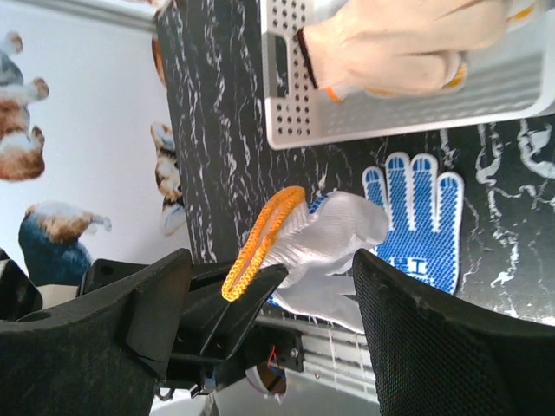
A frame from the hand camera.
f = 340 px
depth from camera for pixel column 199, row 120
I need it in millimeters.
About 730 mm

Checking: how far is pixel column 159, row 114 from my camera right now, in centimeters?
About 89.2 cm

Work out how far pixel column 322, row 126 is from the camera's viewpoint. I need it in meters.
About 0.465 m

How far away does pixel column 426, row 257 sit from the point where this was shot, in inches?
About 14.7 in

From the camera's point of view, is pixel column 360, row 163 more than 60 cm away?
No

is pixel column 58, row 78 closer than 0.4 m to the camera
No

